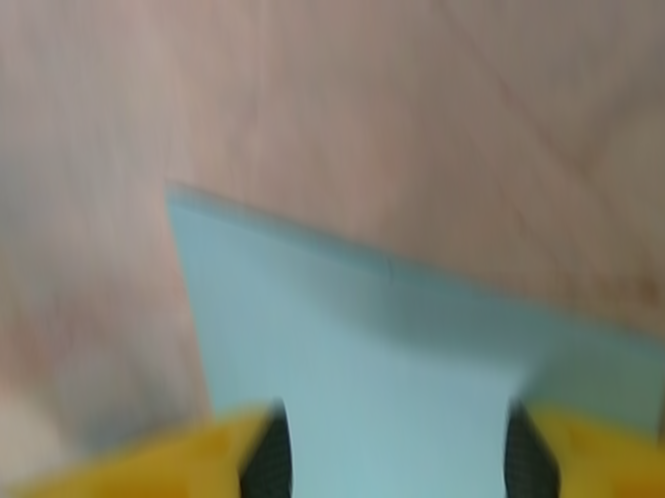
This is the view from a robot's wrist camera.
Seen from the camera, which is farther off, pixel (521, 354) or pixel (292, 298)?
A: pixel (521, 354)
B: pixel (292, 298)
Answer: B
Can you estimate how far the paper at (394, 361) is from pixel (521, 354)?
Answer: 2.4cm
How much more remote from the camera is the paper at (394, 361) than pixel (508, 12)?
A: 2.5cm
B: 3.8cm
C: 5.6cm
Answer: B
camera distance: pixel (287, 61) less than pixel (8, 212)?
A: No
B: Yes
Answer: B
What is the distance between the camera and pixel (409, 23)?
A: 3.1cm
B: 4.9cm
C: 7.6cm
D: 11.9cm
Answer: C
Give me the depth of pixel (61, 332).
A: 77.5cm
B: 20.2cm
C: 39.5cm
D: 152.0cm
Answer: B
